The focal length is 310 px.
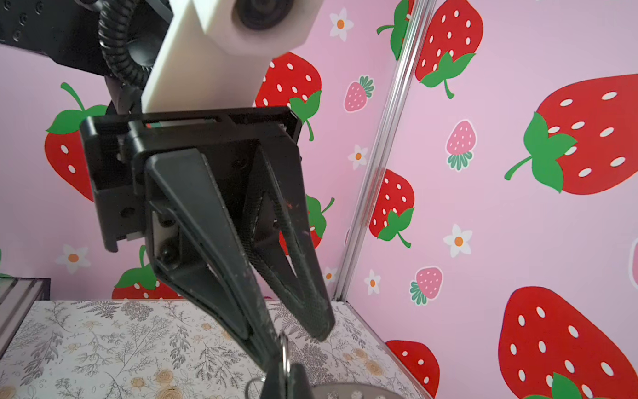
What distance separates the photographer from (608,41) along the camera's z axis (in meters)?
0.51

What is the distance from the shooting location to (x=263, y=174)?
13.8 centimetres

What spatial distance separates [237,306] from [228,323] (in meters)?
0.02

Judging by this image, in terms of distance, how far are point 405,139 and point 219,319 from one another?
2.518 ft

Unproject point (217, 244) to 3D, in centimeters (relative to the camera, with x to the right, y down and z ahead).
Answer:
(-3.6, 1.5, 10.5)

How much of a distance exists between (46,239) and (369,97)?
2.615ft

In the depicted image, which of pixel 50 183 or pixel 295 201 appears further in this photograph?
pixel 50 183

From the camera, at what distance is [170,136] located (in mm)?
119

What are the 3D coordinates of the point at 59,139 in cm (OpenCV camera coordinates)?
(-50.0, -10.9, 54.8)

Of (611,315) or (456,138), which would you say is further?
(456,138)

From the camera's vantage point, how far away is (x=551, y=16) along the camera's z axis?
58.0 centimetres

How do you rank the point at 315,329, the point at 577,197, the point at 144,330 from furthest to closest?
the point at 144,330, the point at 577,197, the point at 315,329

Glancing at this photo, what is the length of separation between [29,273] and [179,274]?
70.0cm

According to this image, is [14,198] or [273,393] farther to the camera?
[14,198]

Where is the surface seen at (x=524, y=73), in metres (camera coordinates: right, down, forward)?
(0.364, -0.211, 0.602)

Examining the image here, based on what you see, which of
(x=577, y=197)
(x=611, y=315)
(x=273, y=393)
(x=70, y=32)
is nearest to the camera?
(x=273, y=393)

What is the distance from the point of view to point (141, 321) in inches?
22.35

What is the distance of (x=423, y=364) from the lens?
2.233 feet

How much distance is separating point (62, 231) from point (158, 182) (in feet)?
2.22

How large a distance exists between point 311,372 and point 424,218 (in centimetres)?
40.1

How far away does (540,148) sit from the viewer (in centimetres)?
56.3

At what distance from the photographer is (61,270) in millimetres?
602

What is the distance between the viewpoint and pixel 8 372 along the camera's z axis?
39.4 centimetres
